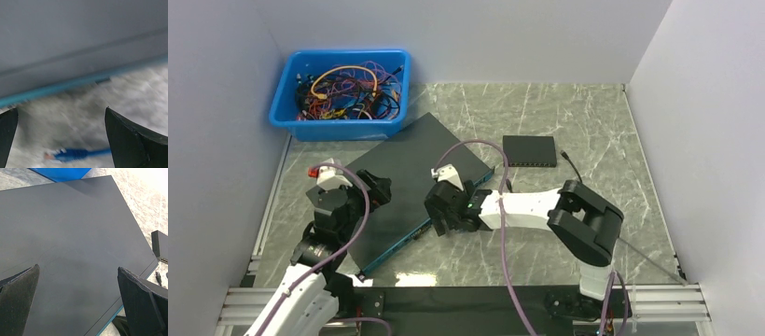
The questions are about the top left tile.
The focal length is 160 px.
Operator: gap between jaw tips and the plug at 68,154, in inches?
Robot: 1.9 inches.
